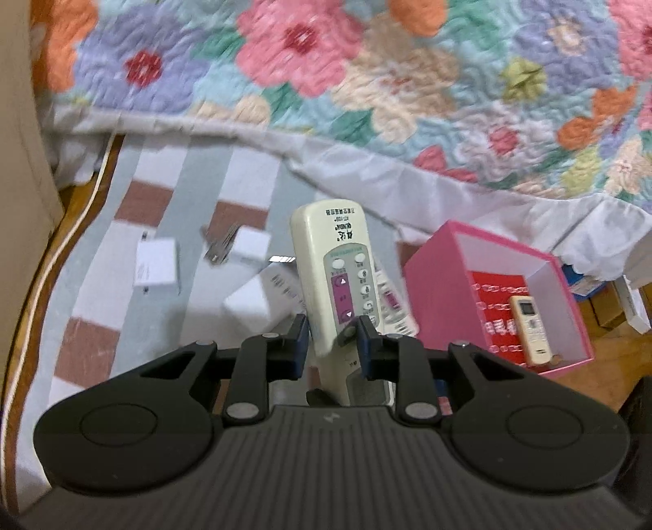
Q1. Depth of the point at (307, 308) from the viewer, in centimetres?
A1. 15.6 cm

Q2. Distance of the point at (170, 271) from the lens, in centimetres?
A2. 28.2 cm

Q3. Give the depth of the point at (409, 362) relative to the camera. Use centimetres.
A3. 8.5 cm

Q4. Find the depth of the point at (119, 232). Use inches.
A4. 12.2 in

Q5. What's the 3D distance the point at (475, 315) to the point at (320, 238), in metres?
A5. 0.209 m

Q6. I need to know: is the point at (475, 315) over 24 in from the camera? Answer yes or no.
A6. no

